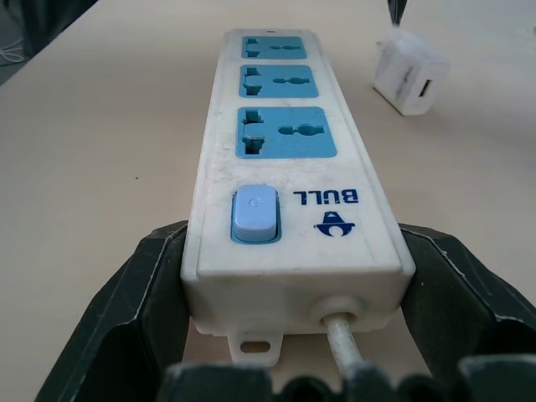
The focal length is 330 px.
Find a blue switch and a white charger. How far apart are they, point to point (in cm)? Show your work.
Blue switch: pixel (255, 201), depth ≈ 8.1 cm
White charger: pixel (412, 71), depth ≈ 19.2 cm
Offset in the image plane ≈ 11.7 cm
Depth offset = 19.2 − 8.1 = 11.1 cm
Straight-line distance = √(offset in the image plane² + depth offset²) = √(11.7² + 11.1²) = 16.1 cm
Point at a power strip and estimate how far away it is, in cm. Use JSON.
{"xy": [295, 240], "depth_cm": 7.8}
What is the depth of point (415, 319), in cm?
7.8
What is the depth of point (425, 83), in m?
0.194
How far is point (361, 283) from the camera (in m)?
0.075
